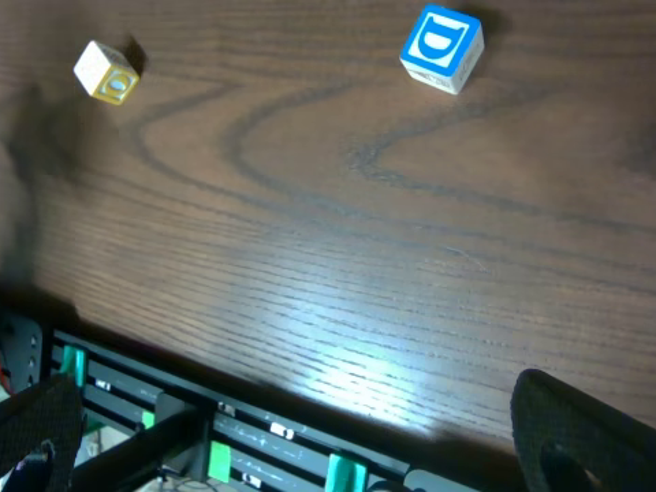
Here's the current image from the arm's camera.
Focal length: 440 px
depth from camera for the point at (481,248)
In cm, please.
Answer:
24.4
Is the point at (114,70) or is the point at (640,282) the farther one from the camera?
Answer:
point at (114,70)
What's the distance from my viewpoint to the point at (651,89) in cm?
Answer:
21.5
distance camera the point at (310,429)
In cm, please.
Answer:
26.7
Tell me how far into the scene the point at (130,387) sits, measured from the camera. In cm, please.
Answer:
32.2
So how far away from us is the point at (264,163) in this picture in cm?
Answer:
29.3
